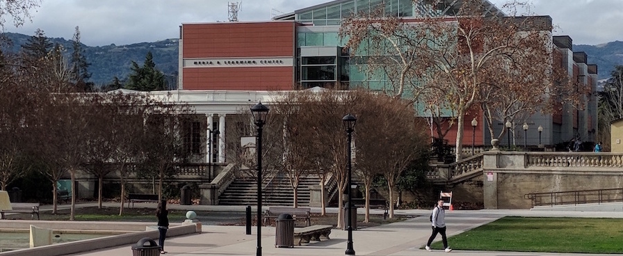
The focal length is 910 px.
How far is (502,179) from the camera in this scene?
4716 centimetres

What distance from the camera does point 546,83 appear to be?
53.0 m

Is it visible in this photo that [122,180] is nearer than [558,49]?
Yes

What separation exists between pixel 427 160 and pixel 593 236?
20482 mm

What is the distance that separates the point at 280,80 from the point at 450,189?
32.1m

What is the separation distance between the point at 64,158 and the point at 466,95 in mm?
23022

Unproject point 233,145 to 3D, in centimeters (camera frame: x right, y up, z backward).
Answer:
(-474, -108, -5534)

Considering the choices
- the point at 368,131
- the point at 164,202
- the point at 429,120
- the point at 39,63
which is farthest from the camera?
the point at 429,120

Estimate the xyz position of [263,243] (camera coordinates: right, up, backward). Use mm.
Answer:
(-1416, -3389, -26547)

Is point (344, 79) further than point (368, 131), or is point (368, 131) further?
point (344, 79)

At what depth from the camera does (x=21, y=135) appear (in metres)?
41.0

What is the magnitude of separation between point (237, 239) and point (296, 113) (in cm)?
1424

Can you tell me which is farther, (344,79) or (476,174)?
(344,79)

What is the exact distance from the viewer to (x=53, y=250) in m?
21.7

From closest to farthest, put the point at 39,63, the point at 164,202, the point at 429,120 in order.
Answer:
the point at 164,202
the point at 39,63
the point at 429,120

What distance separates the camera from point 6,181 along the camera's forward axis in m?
42.7

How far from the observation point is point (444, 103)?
55.3 metres

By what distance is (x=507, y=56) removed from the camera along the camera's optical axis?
50.5 metres

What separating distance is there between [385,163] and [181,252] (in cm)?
1366

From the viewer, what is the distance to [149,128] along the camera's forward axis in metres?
43.5

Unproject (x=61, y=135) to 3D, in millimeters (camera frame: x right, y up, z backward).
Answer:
(-10288, -302, -37067)

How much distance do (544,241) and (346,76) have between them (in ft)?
168

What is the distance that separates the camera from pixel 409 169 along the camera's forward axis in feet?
158
